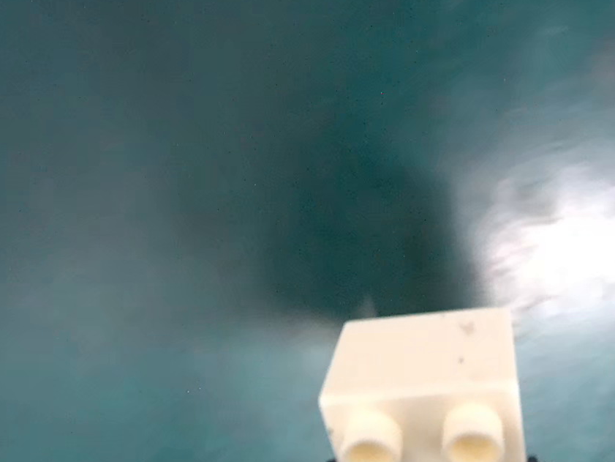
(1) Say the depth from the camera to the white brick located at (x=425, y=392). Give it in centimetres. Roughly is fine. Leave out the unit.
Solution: 8
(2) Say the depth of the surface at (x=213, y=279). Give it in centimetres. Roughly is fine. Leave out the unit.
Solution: 12
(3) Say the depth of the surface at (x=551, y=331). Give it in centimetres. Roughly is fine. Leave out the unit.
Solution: 11
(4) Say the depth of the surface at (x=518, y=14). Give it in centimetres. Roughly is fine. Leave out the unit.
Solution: 9
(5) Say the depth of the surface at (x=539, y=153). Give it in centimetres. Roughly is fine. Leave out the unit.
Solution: 10
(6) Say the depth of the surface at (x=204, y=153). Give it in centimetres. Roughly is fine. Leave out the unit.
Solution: 11
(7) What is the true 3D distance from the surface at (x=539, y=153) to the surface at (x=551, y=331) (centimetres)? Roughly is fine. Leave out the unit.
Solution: 4
